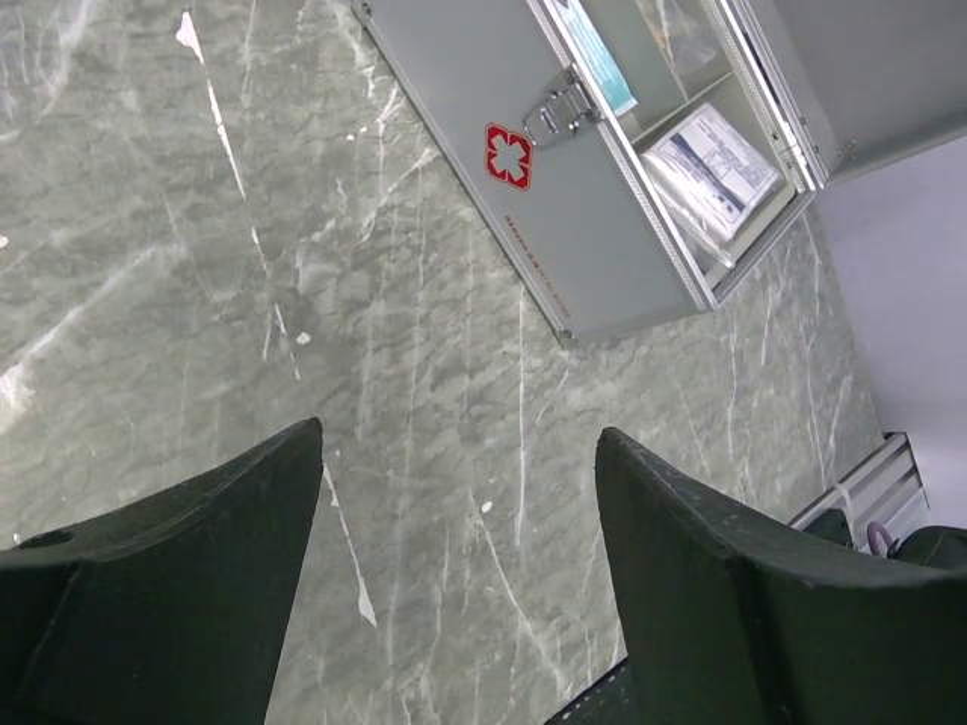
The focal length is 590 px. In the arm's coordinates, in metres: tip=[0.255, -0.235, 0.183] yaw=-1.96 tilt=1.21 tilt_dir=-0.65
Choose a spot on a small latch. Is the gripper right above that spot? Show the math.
Small latch: pixel (565, 112)
Where the gripper would land: (270, 470)
Offset right in the image ≈ 0.093 m
Offset up in the image ≈ 0.171 m
Image right, in the arm's axes = (cos(yaw), sin(yaw)) = (cos(-1.96), sin(-1.96)) = (-0.379, -0.925)
Image up, in the arm's axes = (-sin(yaw), cos(yaw)) = (0.925, -0.379)
Move = offset right × image right + offset up × image up = 0.093 × (-0.379, -0.925) + 0.171 × (0.925, -0.379) = (0.123, -0.151) m
Goal = tip + move = (0.255, -0.235) + (0.123, -0.151) = (0.378, -0.386) m
Length of the move = √(0.123² + (-0.151)²) = 0.195 m
Lined up (within 0.02 m)? 0.195 ≥ 0.02, so no
